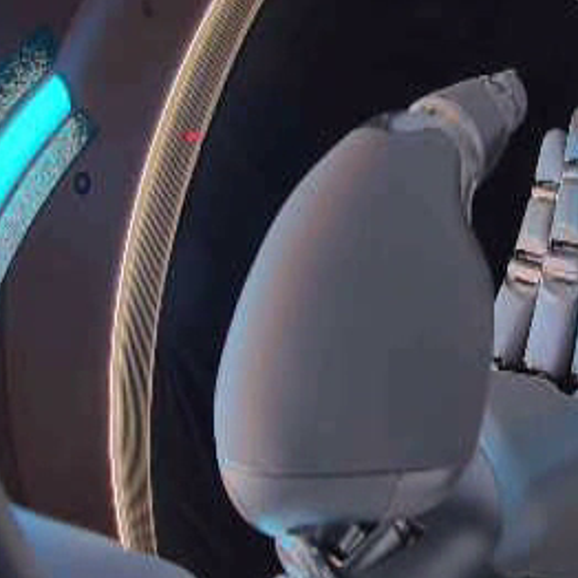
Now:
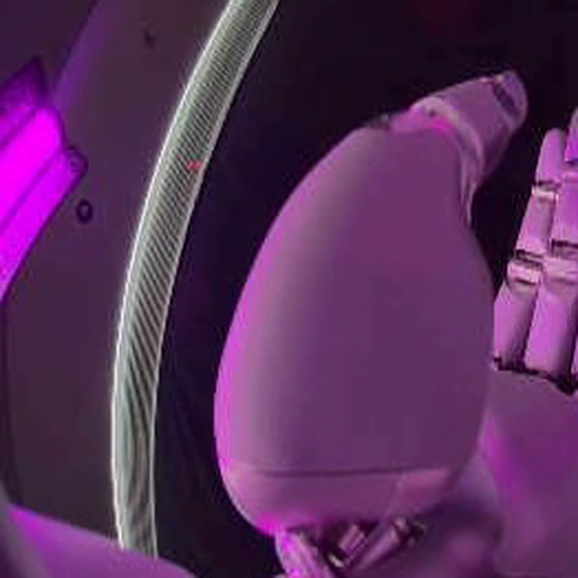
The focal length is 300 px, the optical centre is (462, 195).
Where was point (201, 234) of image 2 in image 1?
[198, 204]
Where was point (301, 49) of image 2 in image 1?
[299, 21]
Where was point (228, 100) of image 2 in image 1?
[225, 71]
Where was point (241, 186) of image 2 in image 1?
[239, 156]
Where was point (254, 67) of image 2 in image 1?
[252, 38]
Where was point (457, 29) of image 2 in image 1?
[456, 6]
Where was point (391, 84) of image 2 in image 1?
[390, 58]
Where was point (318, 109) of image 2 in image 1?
[317, 80]
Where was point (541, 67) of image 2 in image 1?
[537, 46]
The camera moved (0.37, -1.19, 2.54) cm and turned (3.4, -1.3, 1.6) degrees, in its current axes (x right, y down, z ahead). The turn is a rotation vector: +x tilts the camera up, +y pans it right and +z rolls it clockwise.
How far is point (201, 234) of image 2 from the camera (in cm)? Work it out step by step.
Match in image 1: (198, 204)
Lens distortion: too large to triangulate
Depth by eye ≈ 102.2 cm
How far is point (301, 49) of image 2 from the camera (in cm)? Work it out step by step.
Match in image 1: (299, 21)
Lens distortion: too large to triangulate
Depth by eye ≈ 113.8 cm
